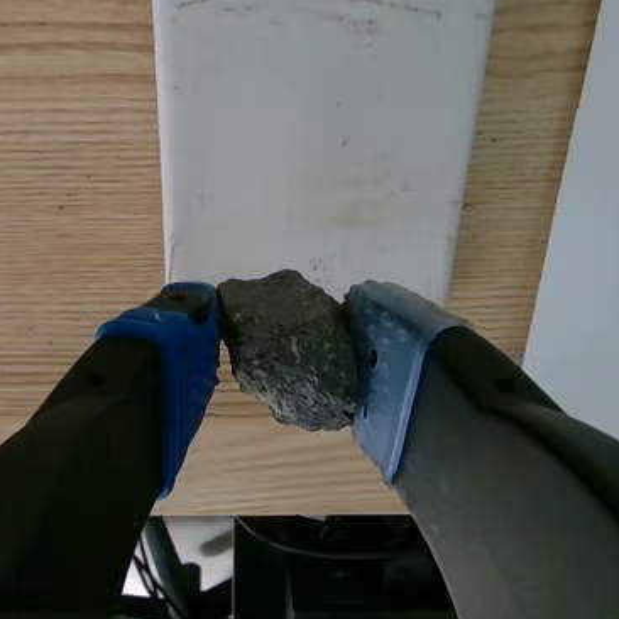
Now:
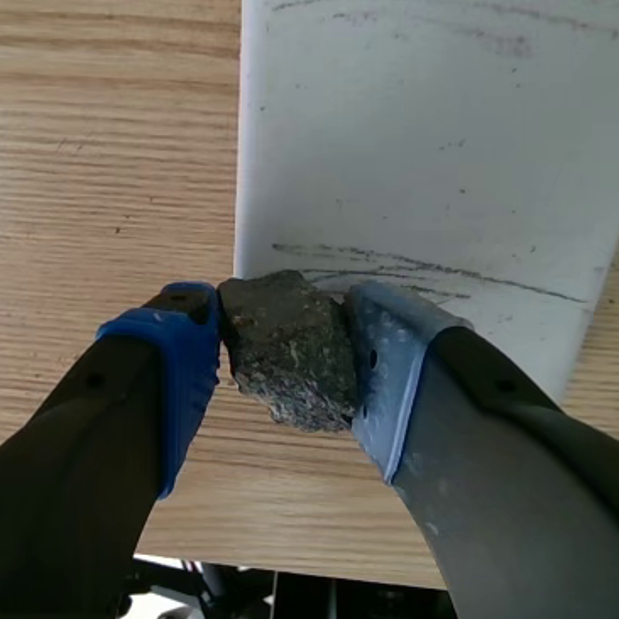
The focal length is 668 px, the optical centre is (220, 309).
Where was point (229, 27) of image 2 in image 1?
[143, 27]
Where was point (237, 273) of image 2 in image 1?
[167, 235]
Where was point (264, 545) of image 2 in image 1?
[211, 491]
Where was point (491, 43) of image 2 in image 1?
[348, 25]
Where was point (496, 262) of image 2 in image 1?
[375, 204]
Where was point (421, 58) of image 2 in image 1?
[296, 40]
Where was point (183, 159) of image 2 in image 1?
[113, 141]
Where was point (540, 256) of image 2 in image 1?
[408, 195]
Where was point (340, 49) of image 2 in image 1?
[233, 37]
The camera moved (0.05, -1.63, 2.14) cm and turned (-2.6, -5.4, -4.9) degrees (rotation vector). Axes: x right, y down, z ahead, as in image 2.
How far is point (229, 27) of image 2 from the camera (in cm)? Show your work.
In image 1: (143, 27)
Lens distortion: small
Corrected for the turn = (143, 27) rotated by (2.6, 5.4, 4.9) degrees = (231, -11)
Disparity in y = -11 - 27 = -38 px
Pixels from centre = -11 - 309 = -320 px
Depth = (focal length * move down - pixels from centre * move ahead) / disparity = (668 * (-1.63) - (-320) * 2.14) / (-38) = (-1088.84 - (-684.8)) / (-38) = -404.04 / (-38) = 10.6 cm
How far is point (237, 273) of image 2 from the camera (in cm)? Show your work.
In image 1: (167, 235)
Lens distortion: small
Corrected for the turn = (167, 235) rotated by (2.6, 5.4, 4.9) degrees = (238, 203)
Disparity in y = 203 - 273 = -70 px
Pixels from centre = 203 - 309 = -106 px
Depth = (focal length * move down - pixels from centre * move ahead) / disparity = (668 * (-1.63) - (-106) * 2.14) / (-70) = (-1088.84 - (-226.84)) / (-70) = -862 / (-70) = 12.3 cm
